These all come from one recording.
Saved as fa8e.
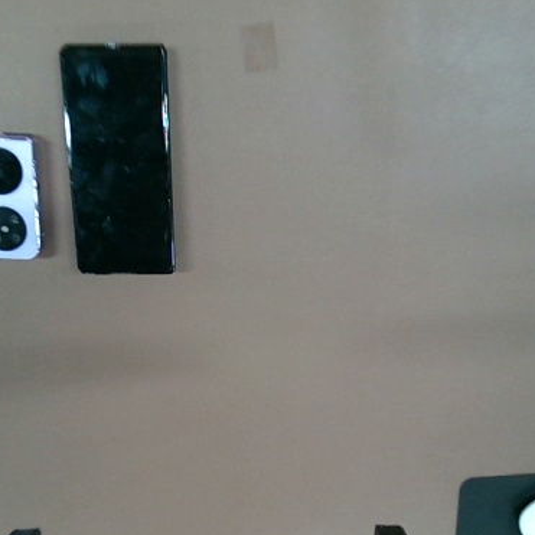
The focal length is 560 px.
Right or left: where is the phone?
Left
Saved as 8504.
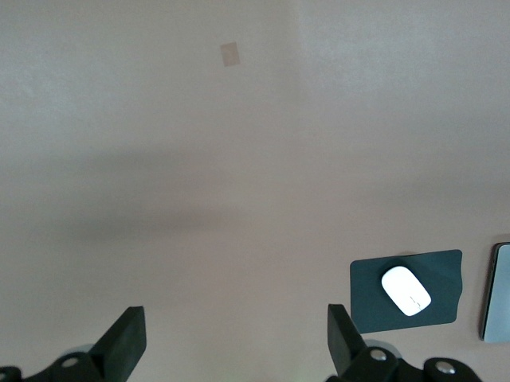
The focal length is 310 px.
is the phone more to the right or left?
Right
